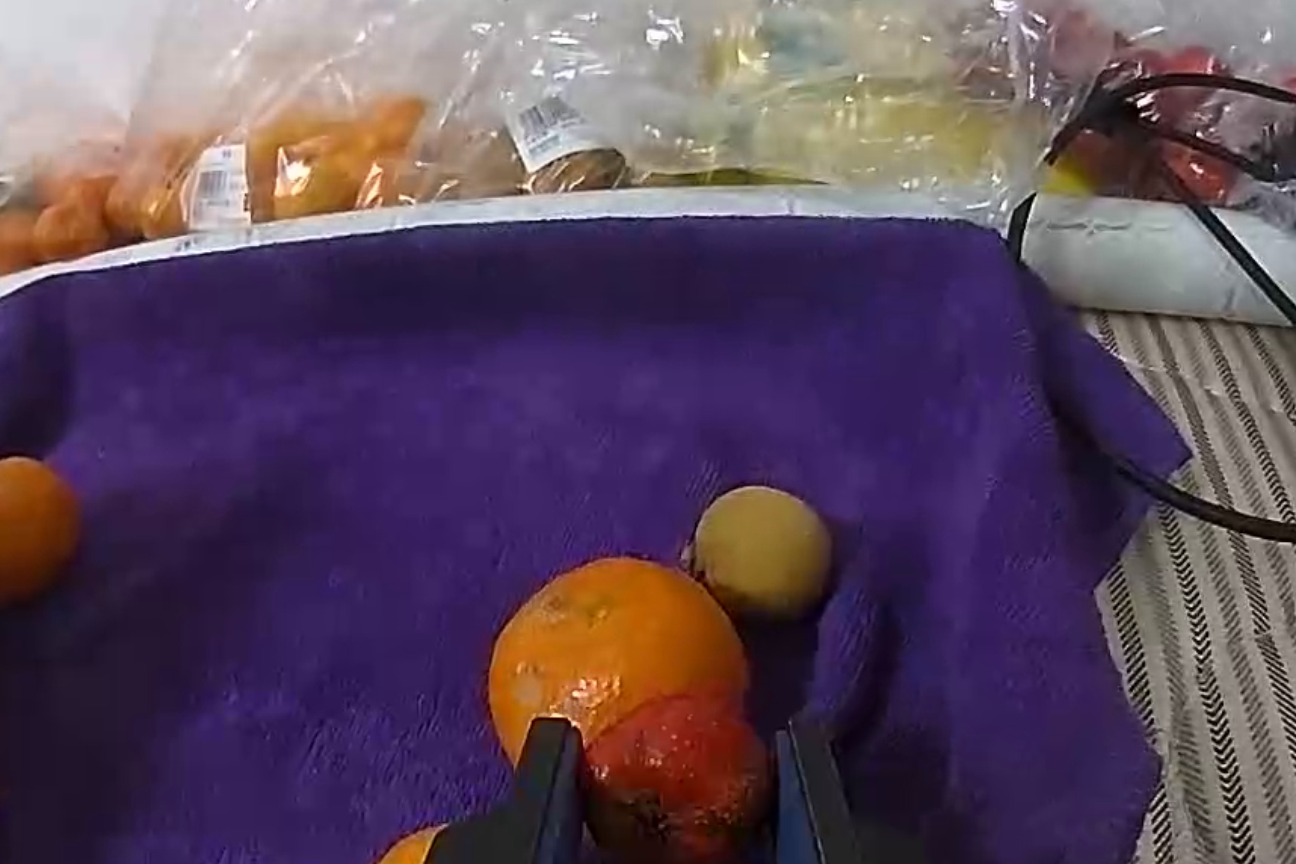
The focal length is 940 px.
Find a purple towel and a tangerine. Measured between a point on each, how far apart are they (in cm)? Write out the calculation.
Purple towel: at (327, 455), depth ≈ 23.5 cm
Tangerine: at (621, 632), depth ≈ 14.0 cm
Gap across the image ≈ 9.0 cm
Depth gap = 23.5 - 14.0 = 9.5 cm
Total distance = √(gap across the image² + depth gap²) = √(9.0² + 9.5²) = 13.1 cm
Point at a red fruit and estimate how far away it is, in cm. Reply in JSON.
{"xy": [678, 789], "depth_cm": 10.8}
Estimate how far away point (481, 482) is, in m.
0.218
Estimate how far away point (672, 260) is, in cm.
23.3
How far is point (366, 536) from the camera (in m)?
0.212
